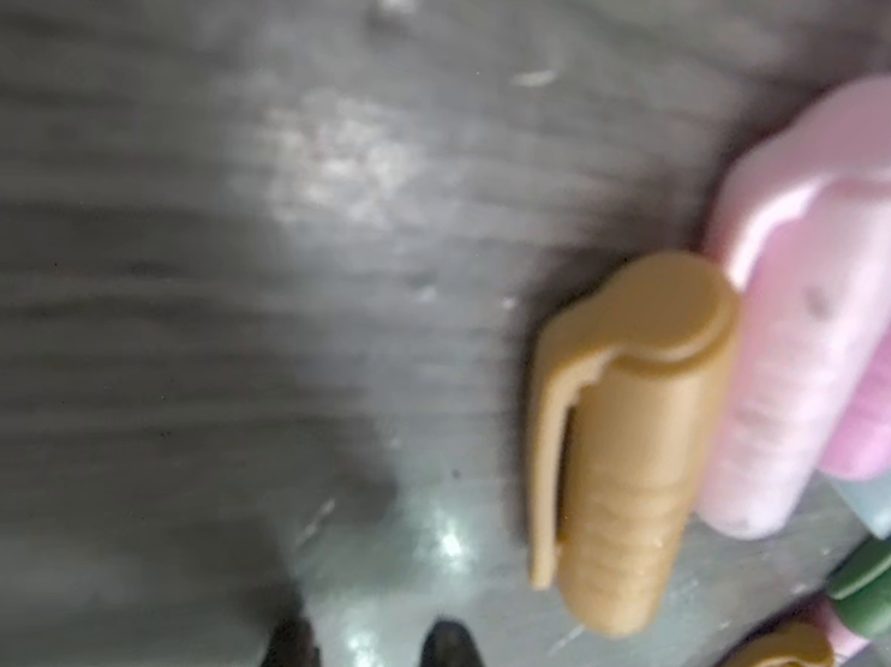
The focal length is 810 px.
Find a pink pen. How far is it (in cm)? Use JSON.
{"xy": [826, 210], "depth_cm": 6.5}
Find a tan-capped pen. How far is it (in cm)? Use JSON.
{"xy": [634, 355], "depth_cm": 6.7}
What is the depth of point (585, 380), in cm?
7.1
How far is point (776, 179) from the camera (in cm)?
6.6
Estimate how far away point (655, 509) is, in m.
0.080
